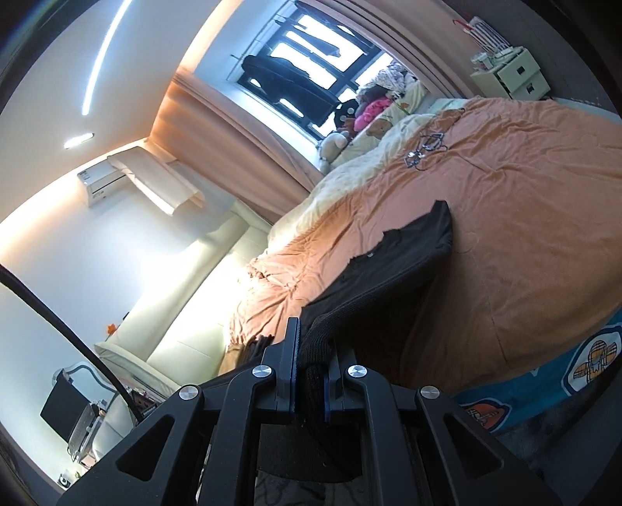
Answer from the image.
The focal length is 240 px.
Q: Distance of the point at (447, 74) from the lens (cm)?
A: 103.9 cm
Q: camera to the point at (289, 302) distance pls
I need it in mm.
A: 1163 mm
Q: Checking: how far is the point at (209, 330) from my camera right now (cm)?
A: 140.2 cm
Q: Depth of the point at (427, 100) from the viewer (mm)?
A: 1257 mm
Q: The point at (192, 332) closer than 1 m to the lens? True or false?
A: false
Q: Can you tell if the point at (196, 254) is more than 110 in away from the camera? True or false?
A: false
